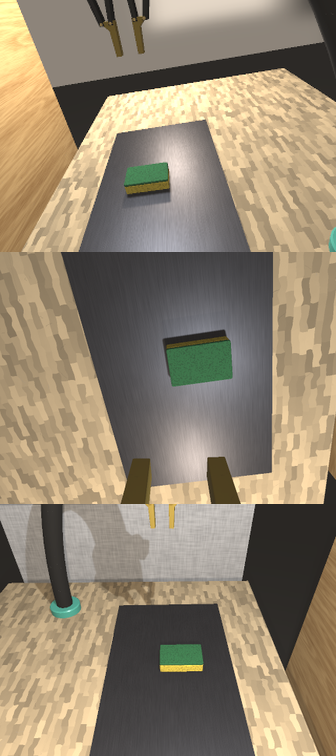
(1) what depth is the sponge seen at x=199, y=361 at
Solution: 41 cm
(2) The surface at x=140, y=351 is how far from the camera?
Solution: 43 cm
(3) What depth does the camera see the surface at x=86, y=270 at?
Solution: 38 cm
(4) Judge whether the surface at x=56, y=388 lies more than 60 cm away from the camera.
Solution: no
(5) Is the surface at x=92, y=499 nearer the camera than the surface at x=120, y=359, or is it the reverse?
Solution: the surface at x=120, y=359
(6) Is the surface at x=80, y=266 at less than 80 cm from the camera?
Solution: yes
